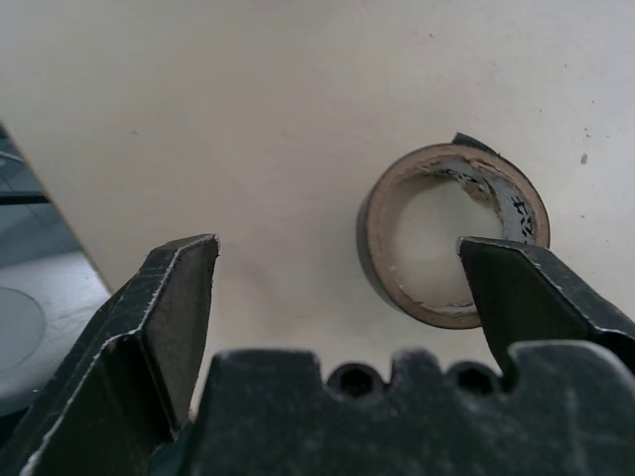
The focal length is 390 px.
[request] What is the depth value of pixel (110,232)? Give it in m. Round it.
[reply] 0.11 m
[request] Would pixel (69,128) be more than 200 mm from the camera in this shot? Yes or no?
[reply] no
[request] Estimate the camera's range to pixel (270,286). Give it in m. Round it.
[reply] 0.12 m
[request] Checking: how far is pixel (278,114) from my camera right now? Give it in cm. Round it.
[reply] 12 cm
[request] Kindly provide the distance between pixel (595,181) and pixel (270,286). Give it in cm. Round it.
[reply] 11 cm
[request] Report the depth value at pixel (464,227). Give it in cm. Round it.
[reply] 12 cm
